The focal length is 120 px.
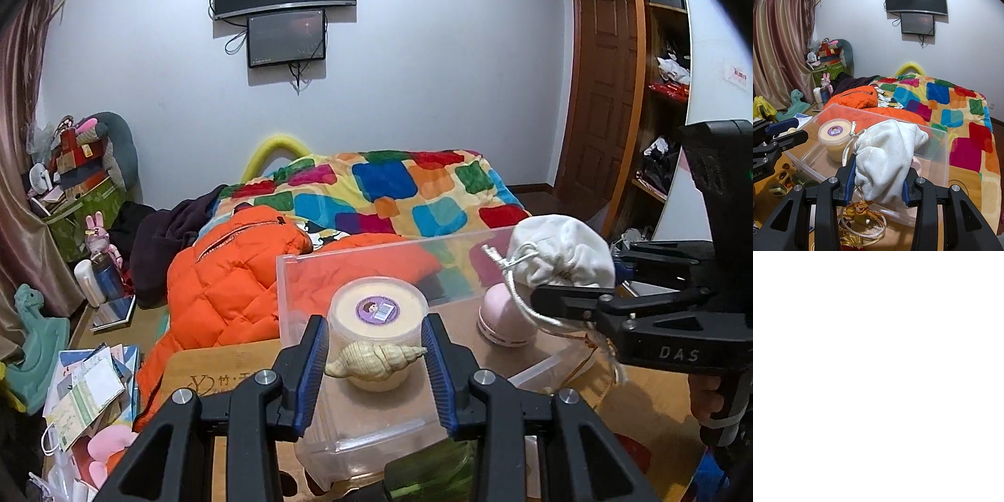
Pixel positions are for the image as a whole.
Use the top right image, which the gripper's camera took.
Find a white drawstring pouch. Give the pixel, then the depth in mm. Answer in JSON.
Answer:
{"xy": [887, 154], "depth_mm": 85}

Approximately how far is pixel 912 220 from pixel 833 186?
0.279 feet

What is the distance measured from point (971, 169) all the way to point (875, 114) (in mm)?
391

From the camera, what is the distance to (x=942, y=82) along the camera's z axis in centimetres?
66.3

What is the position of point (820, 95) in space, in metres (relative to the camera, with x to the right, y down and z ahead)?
(-0.536, -0.282, 0.995)

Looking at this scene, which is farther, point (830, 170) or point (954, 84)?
point (954, 84)

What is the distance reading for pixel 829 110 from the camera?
25.3 centimetres

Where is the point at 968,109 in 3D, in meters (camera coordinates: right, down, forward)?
(0.473, -0.088, 0.492)

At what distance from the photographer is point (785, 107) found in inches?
51.25

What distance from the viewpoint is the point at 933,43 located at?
1.07m

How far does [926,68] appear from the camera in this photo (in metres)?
1.32

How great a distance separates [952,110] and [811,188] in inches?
26.37

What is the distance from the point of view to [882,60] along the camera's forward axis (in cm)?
149.5

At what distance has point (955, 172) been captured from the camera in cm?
20.3

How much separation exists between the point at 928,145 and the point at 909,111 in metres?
0.42

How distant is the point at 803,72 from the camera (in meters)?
1.43

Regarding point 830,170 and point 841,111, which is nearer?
point 830,170

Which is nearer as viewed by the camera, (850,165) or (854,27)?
(850,165)
